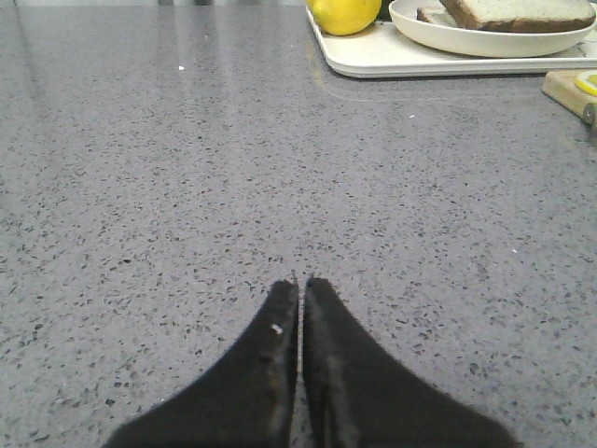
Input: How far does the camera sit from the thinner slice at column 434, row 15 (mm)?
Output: ~483mm
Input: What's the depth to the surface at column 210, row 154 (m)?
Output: ~0.280m
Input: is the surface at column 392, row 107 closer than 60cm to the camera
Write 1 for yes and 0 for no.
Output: 1
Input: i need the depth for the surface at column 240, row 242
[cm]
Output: ~20.9cm
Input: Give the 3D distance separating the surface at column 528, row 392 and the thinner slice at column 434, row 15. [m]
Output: ~0.429m
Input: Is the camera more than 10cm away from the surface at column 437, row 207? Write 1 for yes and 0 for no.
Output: 1
